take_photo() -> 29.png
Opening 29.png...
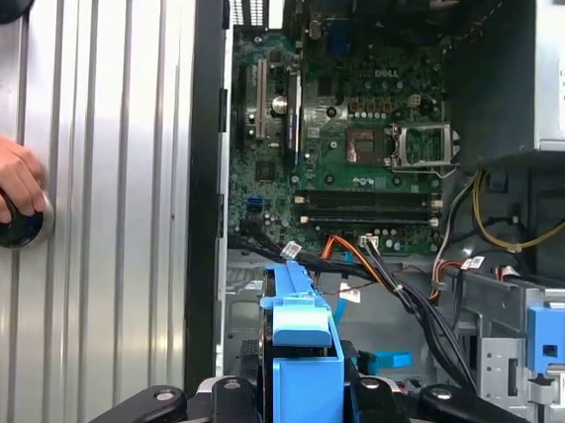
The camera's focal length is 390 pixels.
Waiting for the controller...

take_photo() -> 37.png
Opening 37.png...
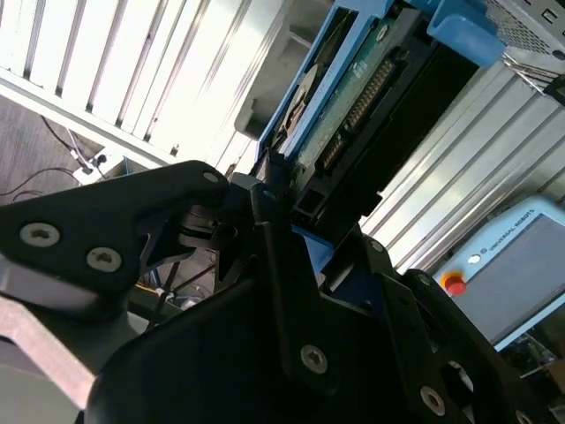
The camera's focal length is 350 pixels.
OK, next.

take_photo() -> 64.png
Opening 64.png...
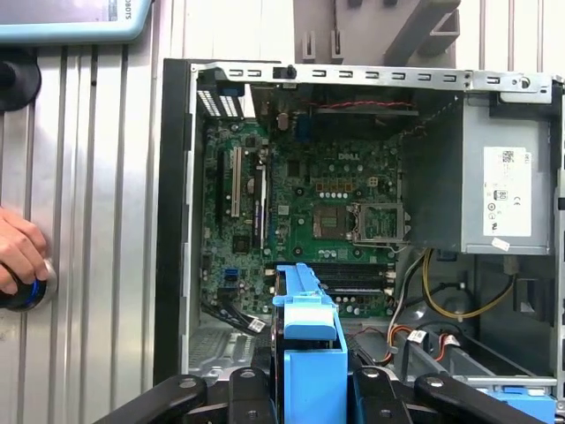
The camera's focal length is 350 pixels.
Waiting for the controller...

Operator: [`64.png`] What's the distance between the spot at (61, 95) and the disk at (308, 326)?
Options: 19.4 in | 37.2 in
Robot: 19.4 in
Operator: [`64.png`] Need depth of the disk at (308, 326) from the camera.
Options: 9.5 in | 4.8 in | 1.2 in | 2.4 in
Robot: 4.8 in
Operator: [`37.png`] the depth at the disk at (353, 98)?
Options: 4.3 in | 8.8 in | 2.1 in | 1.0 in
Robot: 4.3 in
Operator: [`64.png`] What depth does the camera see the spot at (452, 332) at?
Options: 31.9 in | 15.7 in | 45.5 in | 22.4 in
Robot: 15.7 in
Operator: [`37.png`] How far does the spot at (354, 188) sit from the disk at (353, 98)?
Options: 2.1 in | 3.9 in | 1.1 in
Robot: 1.1 in
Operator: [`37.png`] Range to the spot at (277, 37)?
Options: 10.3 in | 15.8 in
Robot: 15.8 in
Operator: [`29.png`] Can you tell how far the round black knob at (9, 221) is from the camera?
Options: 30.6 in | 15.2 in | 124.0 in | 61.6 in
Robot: 15.2 in
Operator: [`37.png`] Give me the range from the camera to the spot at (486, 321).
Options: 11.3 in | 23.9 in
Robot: 23.9 in
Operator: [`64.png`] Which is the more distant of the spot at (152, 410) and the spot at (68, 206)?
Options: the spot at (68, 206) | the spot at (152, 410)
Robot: the spot at (68, 206)
